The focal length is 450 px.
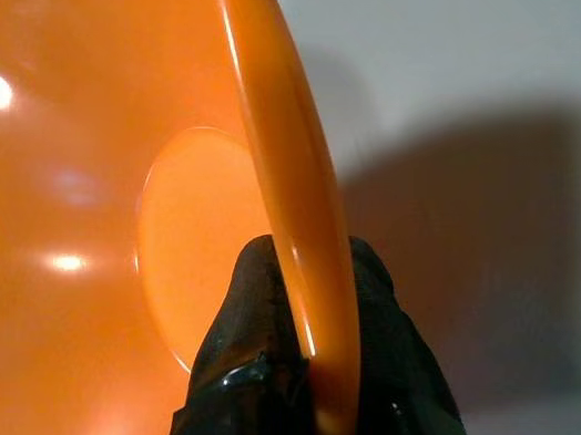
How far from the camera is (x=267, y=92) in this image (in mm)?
58

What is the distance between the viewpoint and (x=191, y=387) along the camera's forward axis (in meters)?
0.064

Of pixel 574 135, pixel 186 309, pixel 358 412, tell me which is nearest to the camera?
pixel 358 412

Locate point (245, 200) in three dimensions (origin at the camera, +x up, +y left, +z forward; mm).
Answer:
(5, 14, 142)

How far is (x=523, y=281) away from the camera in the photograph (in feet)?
0.405

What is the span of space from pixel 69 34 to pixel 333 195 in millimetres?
127

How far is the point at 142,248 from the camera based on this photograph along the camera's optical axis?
18.9 centimetres

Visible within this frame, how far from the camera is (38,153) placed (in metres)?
0.176

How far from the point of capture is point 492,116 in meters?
0.142

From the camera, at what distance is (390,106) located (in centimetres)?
17.2

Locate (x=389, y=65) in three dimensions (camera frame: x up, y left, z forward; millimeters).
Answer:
(60, -39, 178)

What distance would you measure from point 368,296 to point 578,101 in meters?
0.099

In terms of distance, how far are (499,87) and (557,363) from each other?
0.268ft

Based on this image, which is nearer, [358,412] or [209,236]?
[358,412]

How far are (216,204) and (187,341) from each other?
60mm

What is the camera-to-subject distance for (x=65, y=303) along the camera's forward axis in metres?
0.192

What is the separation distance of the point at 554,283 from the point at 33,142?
18.5 centimetres

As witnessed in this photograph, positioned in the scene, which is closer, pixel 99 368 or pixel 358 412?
pixel 358 412

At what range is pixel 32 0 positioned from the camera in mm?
140

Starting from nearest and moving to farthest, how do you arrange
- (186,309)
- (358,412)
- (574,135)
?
(358,412), (574,135), (186,309)

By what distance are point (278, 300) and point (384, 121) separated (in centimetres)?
12.2

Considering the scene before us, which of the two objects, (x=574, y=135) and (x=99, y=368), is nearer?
(x=574, y=135)

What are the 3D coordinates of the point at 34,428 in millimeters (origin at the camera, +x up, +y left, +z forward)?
(-85, 103, 177)
